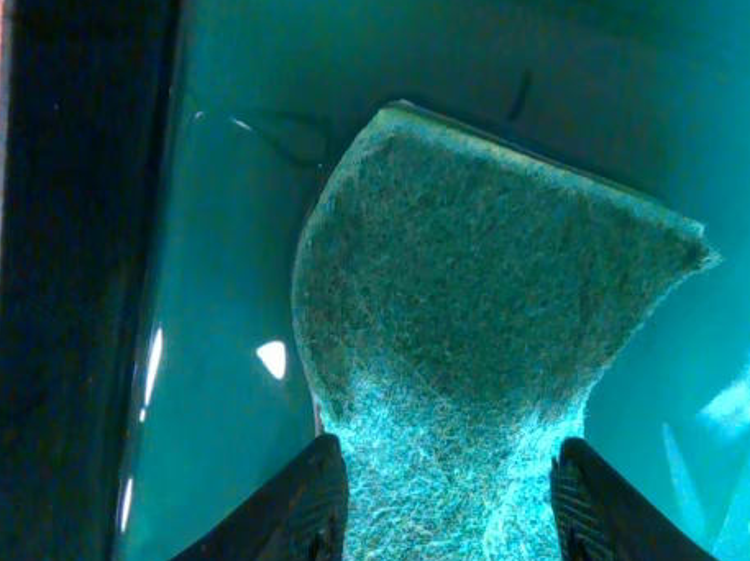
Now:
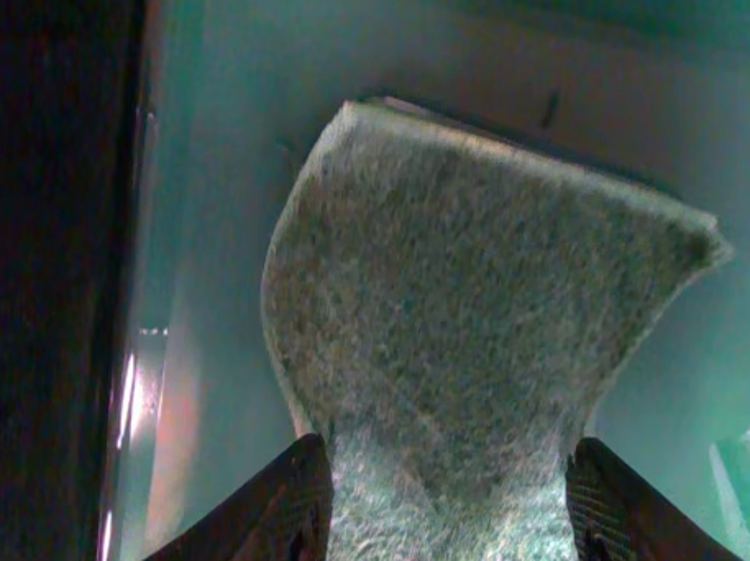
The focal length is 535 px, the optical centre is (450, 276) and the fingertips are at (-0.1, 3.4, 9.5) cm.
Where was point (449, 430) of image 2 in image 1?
[465, 410]
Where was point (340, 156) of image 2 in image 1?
[377, 161]
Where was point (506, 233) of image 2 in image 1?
[525, 236]
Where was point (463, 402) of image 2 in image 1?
[479, 386]
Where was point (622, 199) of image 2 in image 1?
[627, 208]
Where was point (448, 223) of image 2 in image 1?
[473, 226]
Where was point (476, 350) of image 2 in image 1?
[493, 339]
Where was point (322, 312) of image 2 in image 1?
[351, 302]
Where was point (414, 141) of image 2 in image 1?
[447, 150]
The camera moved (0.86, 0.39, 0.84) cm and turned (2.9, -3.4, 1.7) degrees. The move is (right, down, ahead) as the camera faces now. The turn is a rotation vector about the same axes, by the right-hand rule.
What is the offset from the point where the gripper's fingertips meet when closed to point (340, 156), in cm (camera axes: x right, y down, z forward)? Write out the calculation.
Same point in image 1: (377, 161)
Lens distortion: small
With the camera's turn undone = (377, 161) rotated by (-2.9, 3.4, -1.7) degrees = (407, 191)
Shift in x = 407 − 340 = 67 px
Pixels from centre = 407 − 450 = -43 px
Depth = (focal length × move right − pixels from centre × move ahead) / shift = (535 × 0.86 − (-43) × 0.84) / 67 = (460.1 − (-36.12)) / 67 = 496.22 / 67 = 7.4 cm
Right of the camera = (x − centre x) × depth / focal length = (340 − 450) × 7.4 / 535 = -1.5 cm
Down from the camera = (y − centre y) × depth / focal length = (156 − 276) × 7.4 / 535 = -1.7 cm
Offset = (right, down, depth) − fingertips = (-1.5, -1.7, 7.4) − (-0.1, 3.4, 9.5) = (-1.4, -5.1, -2.1) cm
Would closing now pinch that exact spot? no
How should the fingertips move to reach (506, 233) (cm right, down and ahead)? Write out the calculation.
Same point in image 1: (525, 236)
Lens distortion: small
With the camera's turn undone = (525, 236) rotated by (-2.9, 3.4, -1.7) degrees = (557, 260)
Shift in x = 557 − 506 = 51 px
Pixels from centre = 557 − 450 = 107 px
Depth = (focal length × move right − pixels from centre × move ahead) / shift = (535 × 0.86 − 107 × 0.84) / 51 = (460.1 − 89.88) / 51 = 370.22 / 51 = 7.3 cm
Right of the camera = (x − centre x) × depth / focal length = (506 − 450) × 7.3 / 535 = 0.8 cm
Down from the camera = (y − centre y) × depth / focal length = (233 − 276) × 7.3 / 535 = -0.6 cm
Offset = (right, down, depth) − fingertips = (0.8, -0.6, 7.3) − (-0.1, 3.4, 9.5) = (0.9, -4.0, -2.2) cm
Would closing now pinch that exact spot? no
